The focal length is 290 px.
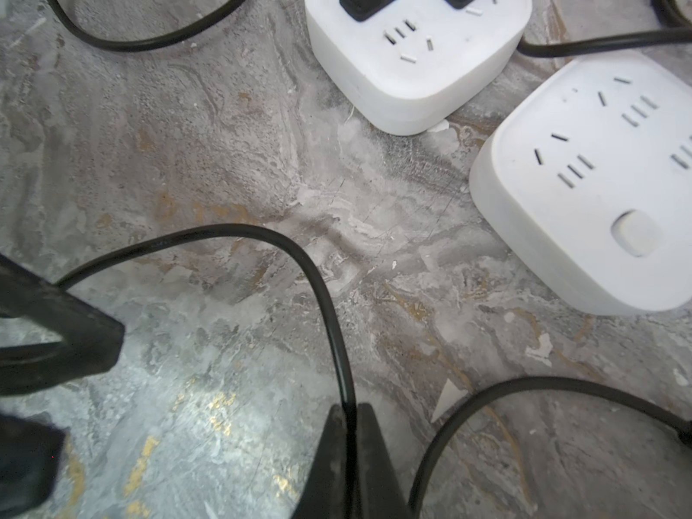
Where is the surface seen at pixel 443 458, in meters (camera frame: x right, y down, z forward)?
(0.042, 0.080, 0.125)

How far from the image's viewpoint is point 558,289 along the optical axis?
130mm

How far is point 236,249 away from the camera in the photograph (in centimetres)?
15.1

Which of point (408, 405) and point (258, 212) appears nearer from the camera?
point (408, 405)

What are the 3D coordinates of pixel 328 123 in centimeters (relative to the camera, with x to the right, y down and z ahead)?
(-1.0, -7.3, 16.5)

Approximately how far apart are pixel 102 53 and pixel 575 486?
0.333m

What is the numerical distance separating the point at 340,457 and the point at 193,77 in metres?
0.204

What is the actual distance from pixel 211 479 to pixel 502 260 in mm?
164

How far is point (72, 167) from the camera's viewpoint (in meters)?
0.167

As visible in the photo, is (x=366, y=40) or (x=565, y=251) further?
(x=366, y=40)

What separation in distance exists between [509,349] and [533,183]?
70mm

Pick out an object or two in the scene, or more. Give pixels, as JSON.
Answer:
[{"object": "thin black cord", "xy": [270, 234]}]

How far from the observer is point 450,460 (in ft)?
0.409

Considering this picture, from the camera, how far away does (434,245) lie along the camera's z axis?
0.146 metres

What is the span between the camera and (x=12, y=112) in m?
0.178

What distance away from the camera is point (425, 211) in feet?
0.494

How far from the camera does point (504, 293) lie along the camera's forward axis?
139 millimetres
